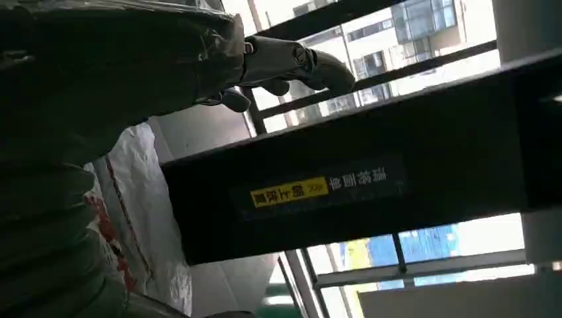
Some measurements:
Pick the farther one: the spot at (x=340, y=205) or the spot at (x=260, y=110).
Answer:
the spot at (x=260, y=110)
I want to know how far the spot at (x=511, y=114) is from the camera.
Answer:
about 24.8 cm
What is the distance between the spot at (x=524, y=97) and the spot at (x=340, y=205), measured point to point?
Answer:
about 19.1 cm
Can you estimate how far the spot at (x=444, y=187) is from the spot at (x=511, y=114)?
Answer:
about 8.6 cm
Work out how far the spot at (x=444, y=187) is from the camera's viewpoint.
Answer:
about 27.8 cm
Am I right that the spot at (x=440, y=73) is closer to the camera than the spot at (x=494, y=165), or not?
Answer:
nope
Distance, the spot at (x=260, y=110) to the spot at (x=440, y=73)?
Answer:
about 125.5 cm
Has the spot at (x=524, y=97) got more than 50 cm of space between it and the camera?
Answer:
nope
